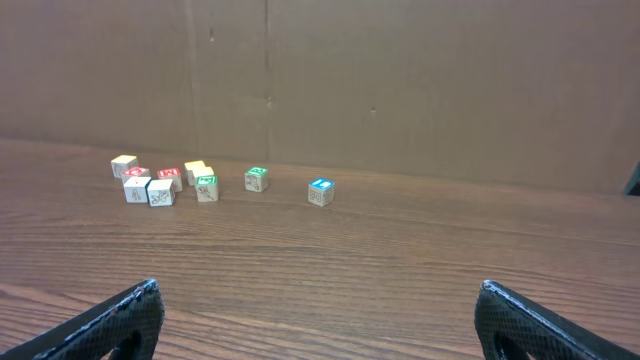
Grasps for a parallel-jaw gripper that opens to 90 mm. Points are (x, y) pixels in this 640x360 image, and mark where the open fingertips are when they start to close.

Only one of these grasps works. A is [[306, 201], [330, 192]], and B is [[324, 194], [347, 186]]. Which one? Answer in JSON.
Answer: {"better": "A", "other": "finger_hits_object"}

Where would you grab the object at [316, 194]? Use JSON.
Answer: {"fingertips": [[302, 197], [339, 199]]}

